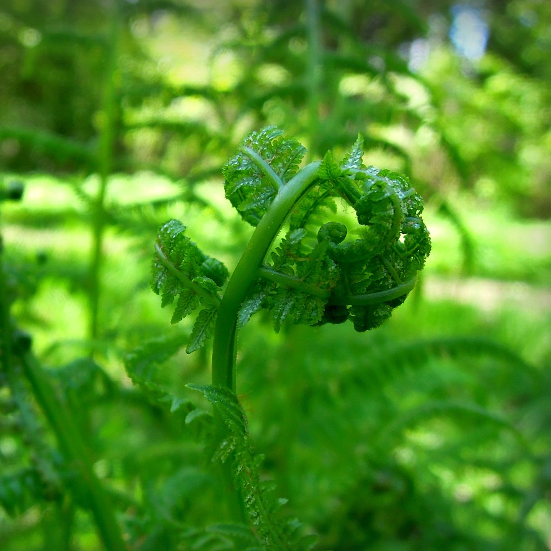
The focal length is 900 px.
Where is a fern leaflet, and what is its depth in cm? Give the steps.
Pixel: (186, 280)
Edge pixels: (167, 222), (207, 336)
Size in the image = sqrt((207 - 167)^2 + (336 - 222)^2) = 121 px
True size: about 2.9 cm
Distance from the camera = focal length * true size / size in the image = 900 * 2.9 / 121 = 21.6 cm
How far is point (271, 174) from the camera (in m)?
0.213
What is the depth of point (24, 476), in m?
0.302
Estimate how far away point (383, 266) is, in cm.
20.3
